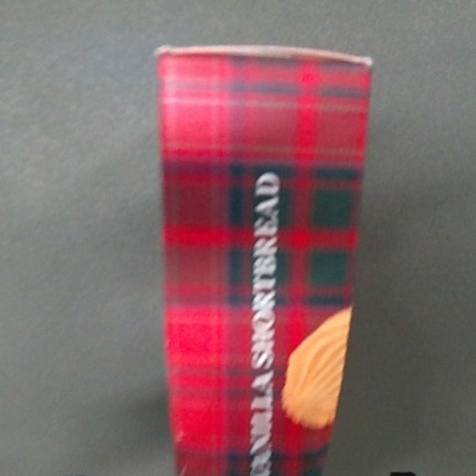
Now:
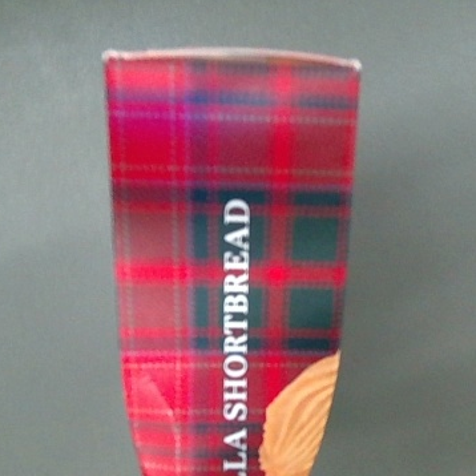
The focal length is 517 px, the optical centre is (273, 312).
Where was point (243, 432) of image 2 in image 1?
moved
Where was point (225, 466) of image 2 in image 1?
moved
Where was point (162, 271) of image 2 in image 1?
moved
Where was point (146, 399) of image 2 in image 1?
moved
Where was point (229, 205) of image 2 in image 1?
moved
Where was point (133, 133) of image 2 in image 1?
moved
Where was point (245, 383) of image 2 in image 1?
moved
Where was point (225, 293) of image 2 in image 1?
moved
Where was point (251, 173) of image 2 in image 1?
moved
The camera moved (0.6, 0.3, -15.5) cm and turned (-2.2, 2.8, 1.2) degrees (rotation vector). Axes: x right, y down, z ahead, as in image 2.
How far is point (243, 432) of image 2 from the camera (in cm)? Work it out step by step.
In image 1: it moved, so can't triangulate
Depth ≈ 9.6 cm
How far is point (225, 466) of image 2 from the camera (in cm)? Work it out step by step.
In image 1: it moved, so can't triangulate
Depth ≈ 9.7 cm
